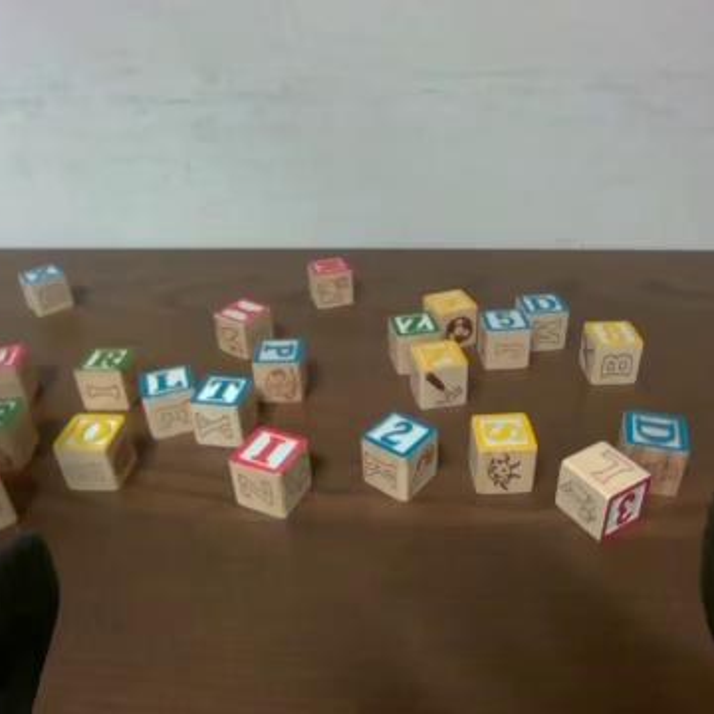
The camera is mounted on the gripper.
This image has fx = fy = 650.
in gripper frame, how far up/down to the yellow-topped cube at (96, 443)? down: 11.1 centimeters
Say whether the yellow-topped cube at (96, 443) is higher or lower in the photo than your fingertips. higher
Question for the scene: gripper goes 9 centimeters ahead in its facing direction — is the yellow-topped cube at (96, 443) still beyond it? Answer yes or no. yes
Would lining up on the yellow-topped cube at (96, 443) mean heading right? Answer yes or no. no
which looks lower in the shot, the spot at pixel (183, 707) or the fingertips the spot at pixel (183, 707)
